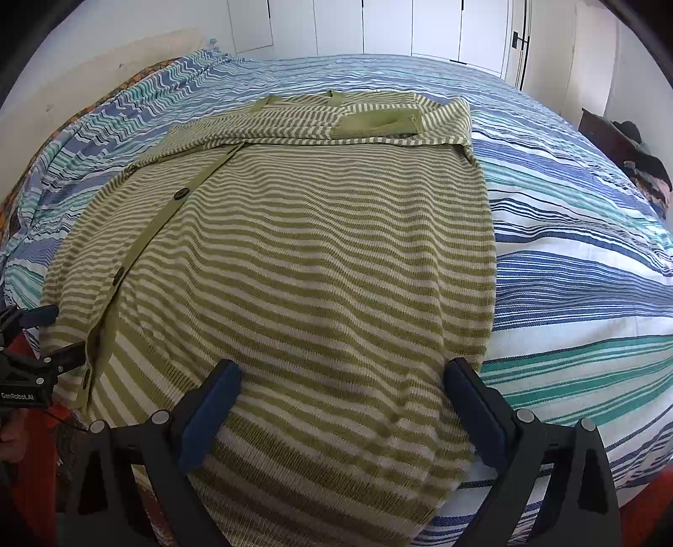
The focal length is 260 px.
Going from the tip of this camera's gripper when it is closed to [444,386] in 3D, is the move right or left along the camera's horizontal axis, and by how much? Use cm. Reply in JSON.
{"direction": "right", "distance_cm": 3.9}

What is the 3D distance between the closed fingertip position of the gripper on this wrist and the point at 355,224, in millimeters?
74

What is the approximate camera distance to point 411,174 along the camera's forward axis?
173 mm

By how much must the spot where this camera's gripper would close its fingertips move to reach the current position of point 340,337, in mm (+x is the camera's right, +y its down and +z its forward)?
(-1, -19, -34)

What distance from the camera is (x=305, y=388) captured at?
90 millimetres

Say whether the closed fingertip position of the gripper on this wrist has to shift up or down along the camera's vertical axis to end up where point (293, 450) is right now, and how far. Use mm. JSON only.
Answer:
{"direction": "down", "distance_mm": 19}

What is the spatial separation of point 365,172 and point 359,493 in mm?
190

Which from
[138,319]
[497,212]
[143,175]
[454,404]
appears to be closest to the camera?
[454,404]

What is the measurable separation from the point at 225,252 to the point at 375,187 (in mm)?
104

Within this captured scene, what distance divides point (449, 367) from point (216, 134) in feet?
1.100

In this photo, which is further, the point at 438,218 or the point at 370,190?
the point at 370,190

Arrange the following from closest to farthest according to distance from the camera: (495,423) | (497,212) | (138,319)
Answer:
(495,423)
(138,319)
(497,212)

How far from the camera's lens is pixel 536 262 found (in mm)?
118

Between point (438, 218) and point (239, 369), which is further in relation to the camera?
point (438, 218)

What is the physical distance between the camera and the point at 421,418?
7.9 centimetres

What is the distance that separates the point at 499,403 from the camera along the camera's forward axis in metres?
0.067

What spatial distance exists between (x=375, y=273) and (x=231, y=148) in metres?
0.241

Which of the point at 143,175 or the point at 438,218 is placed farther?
the point at 143,175

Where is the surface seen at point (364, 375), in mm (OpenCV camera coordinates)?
(9, 31, 88)

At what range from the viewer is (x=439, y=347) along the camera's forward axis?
9.5 centimetres

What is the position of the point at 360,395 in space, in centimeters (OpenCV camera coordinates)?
(0.7, 3.7, 8.5)

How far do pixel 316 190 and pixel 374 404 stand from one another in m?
0.137

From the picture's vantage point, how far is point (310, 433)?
0.261 ft

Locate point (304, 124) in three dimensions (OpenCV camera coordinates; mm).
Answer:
(-39, -182, 241)

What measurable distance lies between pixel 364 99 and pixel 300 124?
162 mm

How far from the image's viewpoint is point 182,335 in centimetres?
10.1

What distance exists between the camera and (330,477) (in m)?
0.070
